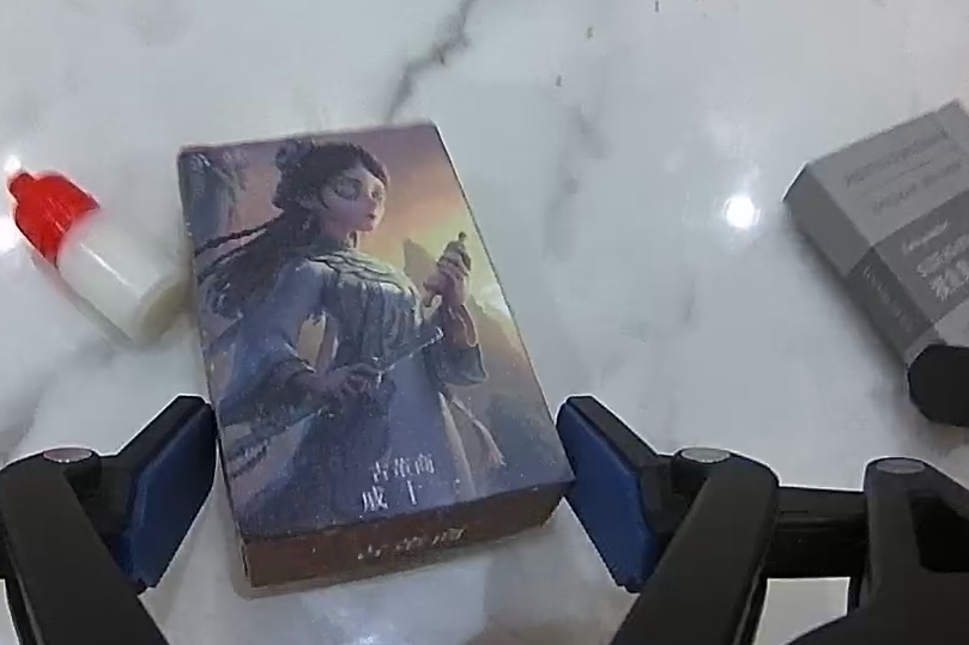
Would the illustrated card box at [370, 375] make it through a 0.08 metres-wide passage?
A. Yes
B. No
A.
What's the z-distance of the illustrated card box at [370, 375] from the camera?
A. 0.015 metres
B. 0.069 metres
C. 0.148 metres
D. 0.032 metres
C.
